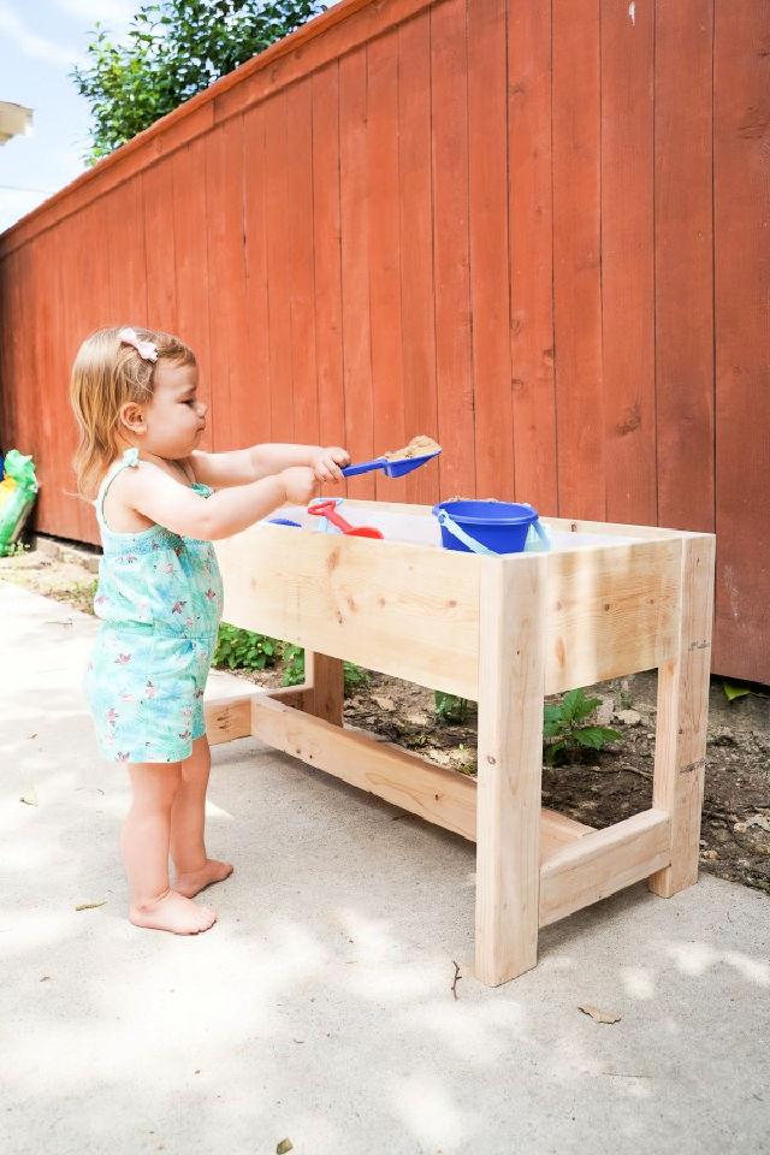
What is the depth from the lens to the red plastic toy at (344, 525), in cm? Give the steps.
Edges: (315, 503), (377, 539)
Real span across the view ≈ 17.2 cm
Span in pixels = √((377 − 315)² + (539 − 503)²) = 72 px
Focal length ≈ 970 px
Depth = focal length × real span / span in pixels = 970 × 17.2 / 72 = 231.7 cm
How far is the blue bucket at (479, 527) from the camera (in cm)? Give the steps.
Edges: (433, 512), (538, 516)
Real span across the view ≈ 21.6 cm
Span in pixels = √((538 − 433)² + (516 − 512)²) = 105 px
Depth = focal length × real span / span in pixels = 970 × 21.6 / 105 = 199.5 cm
